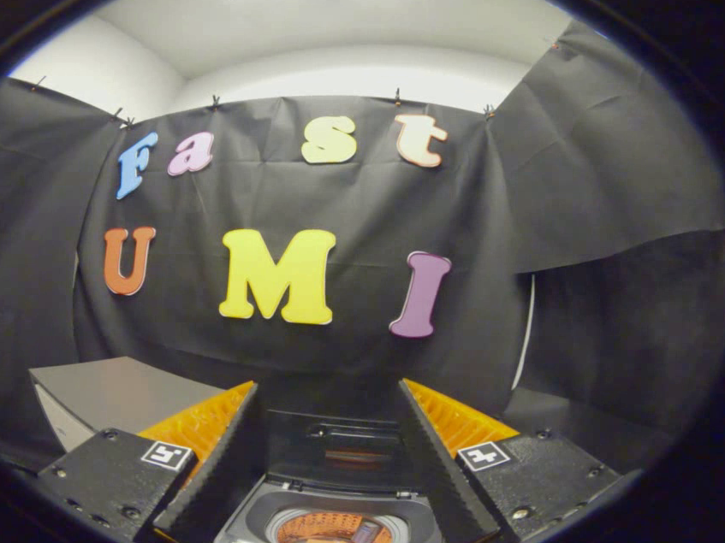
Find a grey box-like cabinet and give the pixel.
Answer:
(121,394)

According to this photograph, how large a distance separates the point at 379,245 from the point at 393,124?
552 mm

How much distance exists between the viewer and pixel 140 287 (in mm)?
752

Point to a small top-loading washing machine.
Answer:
[330,538]

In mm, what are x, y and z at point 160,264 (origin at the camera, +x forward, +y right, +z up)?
(767, -693, 33)

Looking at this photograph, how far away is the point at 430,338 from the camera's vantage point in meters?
0.787

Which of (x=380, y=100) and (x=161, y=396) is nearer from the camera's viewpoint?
(x=161, y=396)

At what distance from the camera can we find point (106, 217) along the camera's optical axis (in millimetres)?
755

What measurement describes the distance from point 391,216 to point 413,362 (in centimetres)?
51.1

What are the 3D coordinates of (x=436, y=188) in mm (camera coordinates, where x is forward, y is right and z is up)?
(851, 250, 313)

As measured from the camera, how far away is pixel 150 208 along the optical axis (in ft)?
2.581

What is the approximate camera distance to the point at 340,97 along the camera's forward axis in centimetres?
89.8

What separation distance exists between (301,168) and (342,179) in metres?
0.147

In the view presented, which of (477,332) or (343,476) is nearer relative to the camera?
(343,476)

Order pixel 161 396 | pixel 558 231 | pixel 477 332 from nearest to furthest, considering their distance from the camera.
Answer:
1. pixel 161 396
2. pixel 558 231
3. pixel 477 332

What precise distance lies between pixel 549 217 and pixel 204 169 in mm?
1126

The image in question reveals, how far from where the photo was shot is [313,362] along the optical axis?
762 mm

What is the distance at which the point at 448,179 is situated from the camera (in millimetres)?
851

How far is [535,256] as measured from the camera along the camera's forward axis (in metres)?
0.663
